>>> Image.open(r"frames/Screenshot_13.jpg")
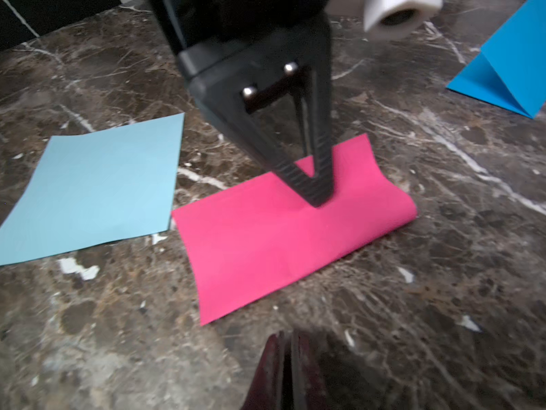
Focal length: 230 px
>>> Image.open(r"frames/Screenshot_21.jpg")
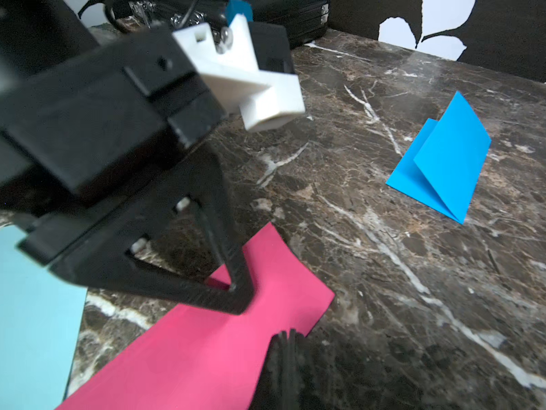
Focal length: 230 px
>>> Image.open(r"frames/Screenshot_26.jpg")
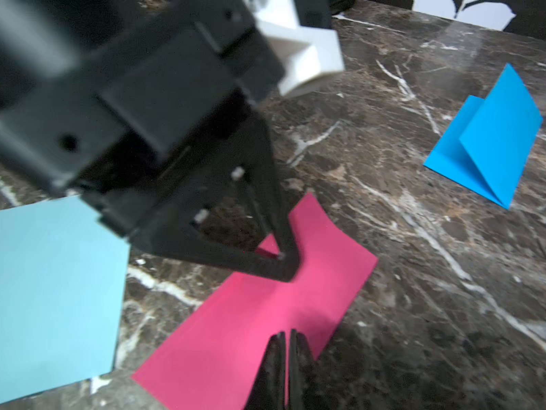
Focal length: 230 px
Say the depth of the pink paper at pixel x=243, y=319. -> 117 mm
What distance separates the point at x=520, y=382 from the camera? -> 100 mm
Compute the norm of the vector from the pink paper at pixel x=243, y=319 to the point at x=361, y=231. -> 89 mm
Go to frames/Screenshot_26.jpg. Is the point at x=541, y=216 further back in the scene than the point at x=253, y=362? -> yes
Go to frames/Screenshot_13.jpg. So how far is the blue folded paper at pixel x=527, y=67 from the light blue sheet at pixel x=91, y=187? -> 327 mm
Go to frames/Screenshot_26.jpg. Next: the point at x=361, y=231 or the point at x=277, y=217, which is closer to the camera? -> the point at x=277, y=217
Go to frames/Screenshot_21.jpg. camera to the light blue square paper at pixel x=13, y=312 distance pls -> 136 mm
